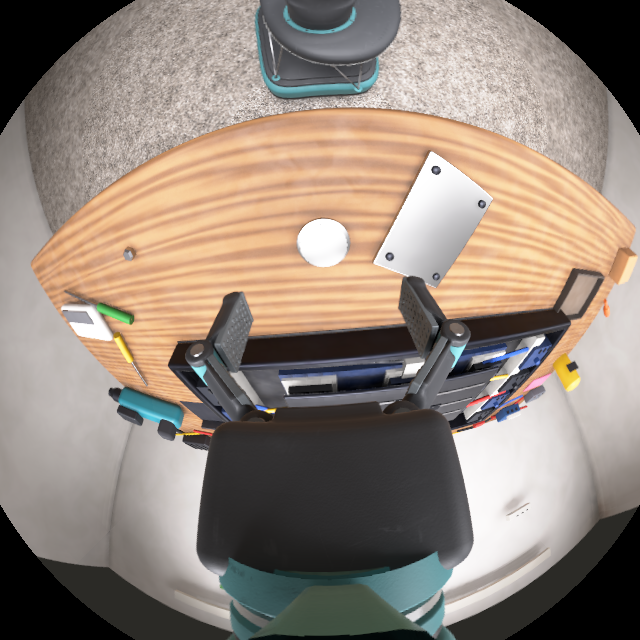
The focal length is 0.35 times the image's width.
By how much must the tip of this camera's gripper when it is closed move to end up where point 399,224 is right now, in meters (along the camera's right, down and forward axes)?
(0.096, -0.105, 0.111)

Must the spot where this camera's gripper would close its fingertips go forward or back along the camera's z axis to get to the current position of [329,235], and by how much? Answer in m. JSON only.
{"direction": "forward", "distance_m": 0.118}

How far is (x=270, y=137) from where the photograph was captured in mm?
179

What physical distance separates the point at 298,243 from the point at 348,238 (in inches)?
2.47

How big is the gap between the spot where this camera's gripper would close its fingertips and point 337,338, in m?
0.237

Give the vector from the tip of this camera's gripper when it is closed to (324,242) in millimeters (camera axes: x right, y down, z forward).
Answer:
(3, -81, 124)

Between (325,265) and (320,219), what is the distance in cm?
6.1

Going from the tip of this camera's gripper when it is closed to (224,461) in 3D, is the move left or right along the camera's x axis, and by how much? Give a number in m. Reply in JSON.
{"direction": "left", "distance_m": 0.027}

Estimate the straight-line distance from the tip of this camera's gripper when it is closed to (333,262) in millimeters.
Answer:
156

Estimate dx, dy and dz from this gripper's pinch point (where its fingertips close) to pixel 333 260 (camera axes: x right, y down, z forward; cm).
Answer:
(1.5, -6.3, 14.2)

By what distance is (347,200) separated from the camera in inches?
9.24

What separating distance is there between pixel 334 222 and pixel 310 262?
0.197 feet

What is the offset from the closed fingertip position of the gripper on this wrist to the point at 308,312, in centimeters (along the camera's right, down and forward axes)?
(-2.1, 0.1, 21.9)

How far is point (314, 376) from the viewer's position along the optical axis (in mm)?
434

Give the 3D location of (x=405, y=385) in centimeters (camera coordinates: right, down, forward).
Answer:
(16.4, 12.6, 39.4)

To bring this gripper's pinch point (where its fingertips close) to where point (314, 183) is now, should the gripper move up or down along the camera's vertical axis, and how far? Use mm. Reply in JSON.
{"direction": "up", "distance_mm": 141}

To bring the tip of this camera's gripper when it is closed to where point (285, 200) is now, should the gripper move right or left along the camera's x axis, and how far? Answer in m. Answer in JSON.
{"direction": "left", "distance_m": 0.043}

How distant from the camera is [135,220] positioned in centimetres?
22.2

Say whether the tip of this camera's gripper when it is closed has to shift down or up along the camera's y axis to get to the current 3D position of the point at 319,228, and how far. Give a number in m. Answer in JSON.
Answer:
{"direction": "up", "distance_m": 0.094}

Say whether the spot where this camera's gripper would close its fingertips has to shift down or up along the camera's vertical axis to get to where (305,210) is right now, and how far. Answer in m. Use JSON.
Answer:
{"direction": "up", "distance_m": 0.117}
